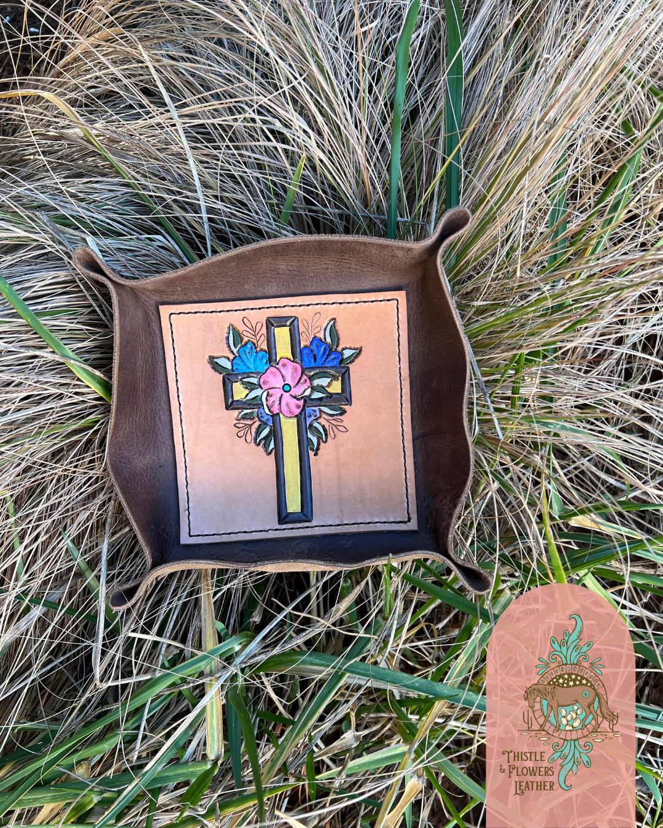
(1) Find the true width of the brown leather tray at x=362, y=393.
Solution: 191mm
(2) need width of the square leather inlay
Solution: 128mm
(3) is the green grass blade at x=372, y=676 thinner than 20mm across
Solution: yes
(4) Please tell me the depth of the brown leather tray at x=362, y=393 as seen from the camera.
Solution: 378mm
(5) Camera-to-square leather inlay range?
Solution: 381mm
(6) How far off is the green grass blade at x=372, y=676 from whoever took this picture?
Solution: 353mm
